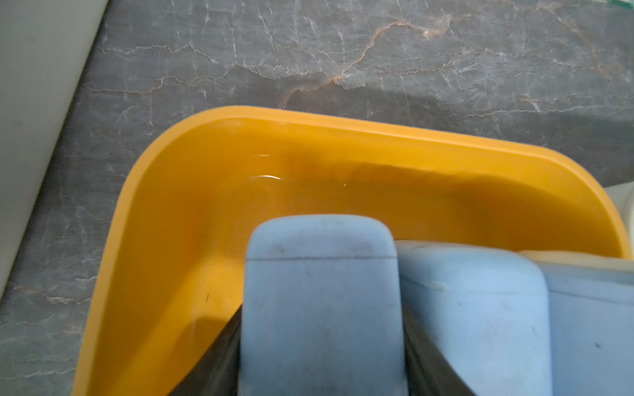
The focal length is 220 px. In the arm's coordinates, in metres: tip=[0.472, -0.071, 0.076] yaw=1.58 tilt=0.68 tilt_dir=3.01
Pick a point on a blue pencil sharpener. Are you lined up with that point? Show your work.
Blue pencil sharpener: at (321, 247)
Going straight down, the gripper lands at: (320, 317)
Gap right in the picture ≈ -0.003 m
Gap up in the picture ≈ 0.029 m
Picture right, in the arm's axes = (cos(yaw), sin(yaw)) = (cos(1.58), sin(1.58)) = (-0.009, 1.000)
Picture up, in the arm's axes = (-sin(yaw), cos(yaw)) = (-1.000, -0.009)
Move = gap right · picture right + gap up · picture up = -0.003 · (-0.009, 1.000) + 0.029 · (-1.000, -0.009) = (-0.029, -0.003) m
Goal = tip + move = (0.472, -0.071) + (-0.029, -0.003) = (0.443, -0.074) m
Distance to move = √((-0.029)² + (-0.003)²) = 0.029 m
Lined up (within 0.02 m)? 0.029 ≥ 0.02, so no
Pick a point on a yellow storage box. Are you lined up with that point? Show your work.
Yellow storage box: at (240, 115)
Going straight down, the gripper lands at: (320, 317)
Gap right in the picture ≈ -0.038 m
Gap up in the picture ≈ 0.085 m
Picture right, in the arm's axes = (cos(yaw), sin(yaw)) = (cos(1.58), sin(1.58)) = (-0.009, 1.000)
Picture up, in the arm's axes = (-sin(yaw), cos(yaw)) = (-1.000, -0.009)
Move = gap right · picture right + gap up · picture up = -0.038 · (-0.009, 1.000) + 0.085 · (-1.000, -0.009) = (-0.085, -0.039) m
Goal = tip + move = (0.472, -0.071) + (-0.085, -0.039) = (0.387, -0.110) m
Distance to move = √((-0.085)² + (-0.039)²) = 0.094 m
Lined up (within 0.02 m)? 0.094 ≥ 0.02, so no
